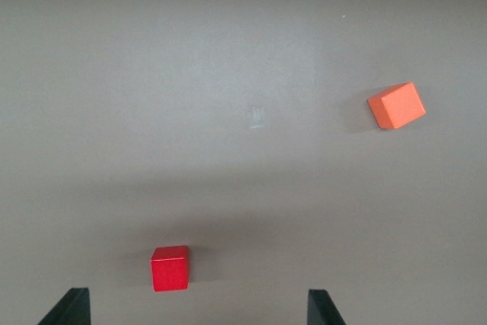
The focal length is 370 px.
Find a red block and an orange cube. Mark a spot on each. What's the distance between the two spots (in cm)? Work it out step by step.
Red block: at (170, 259), depth ≈ 51.9 cm
Orange cube: at (395, 106), depth ≈ 51.0 cm
Difference in the image plane ≈ 37.9 cm
Depth difference = 51.9 - 51.0 = 0.9 cm
Total distance = √(difference in the image plane² + depth difference²) = √(37.9² + 0.9²) = 37.9 cm
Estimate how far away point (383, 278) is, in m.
0.584
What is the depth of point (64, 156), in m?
0.552
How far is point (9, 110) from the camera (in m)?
0.543
